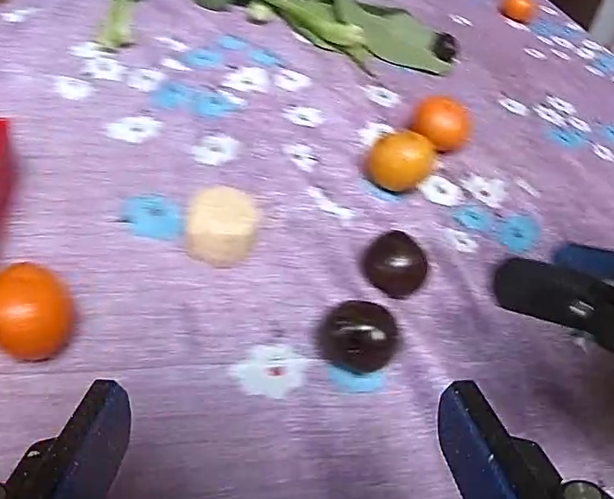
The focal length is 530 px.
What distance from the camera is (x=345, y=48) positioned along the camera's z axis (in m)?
0.355

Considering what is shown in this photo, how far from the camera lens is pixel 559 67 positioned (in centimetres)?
45.4

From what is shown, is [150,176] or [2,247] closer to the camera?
[2,247]

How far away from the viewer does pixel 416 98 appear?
0.334m

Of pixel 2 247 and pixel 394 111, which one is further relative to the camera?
pixel 394 111

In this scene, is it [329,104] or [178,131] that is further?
[329,104]

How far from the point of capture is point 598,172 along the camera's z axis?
1.099ft

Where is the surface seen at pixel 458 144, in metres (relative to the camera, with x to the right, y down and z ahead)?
(0.087, -0.060, 0.292)

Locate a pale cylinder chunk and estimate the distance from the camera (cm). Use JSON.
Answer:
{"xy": [223, 223], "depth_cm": 20.5}

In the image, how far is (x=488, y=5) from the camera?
53.4 cm

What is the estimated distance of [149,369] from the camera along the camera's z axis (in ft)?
0.569

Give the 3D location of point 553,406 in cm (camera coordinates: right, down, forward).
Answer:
(10.2, 6.4, 19.6)

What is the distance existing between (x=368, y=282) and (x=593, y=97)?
0.359m

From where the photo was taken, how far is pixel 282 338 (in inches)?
7.62

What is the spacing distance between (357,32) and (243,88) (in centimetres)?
9.9

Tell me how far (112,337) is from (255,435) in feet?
0.200

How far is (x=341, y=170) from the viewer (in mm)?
266

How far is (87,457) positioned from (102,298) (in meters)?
0.110
